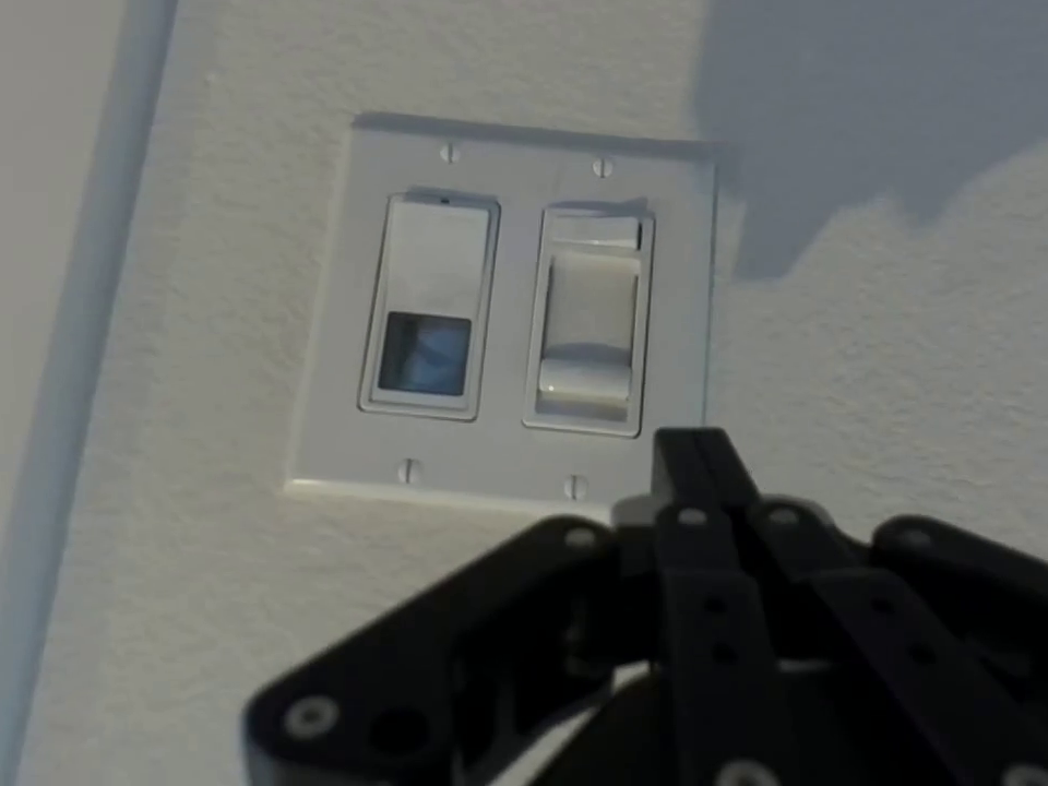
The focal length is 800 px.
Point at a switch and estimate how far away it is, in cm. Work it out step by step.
Pixel: (423, 361)
Edges: (416, 414), (441, 196)
Apparent size = sqrt((441 - 416)**2 + (414 - 196)**2) = 219 px
Physical size ~ 6.4 cm
Distance from the camera = focal length * physical size / apparent size = 800 * 6.4 / 219 = 23.4 cm
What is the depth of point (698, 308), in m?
0.232
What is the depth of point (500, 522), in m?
0.222
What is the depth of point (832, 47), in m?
0.259
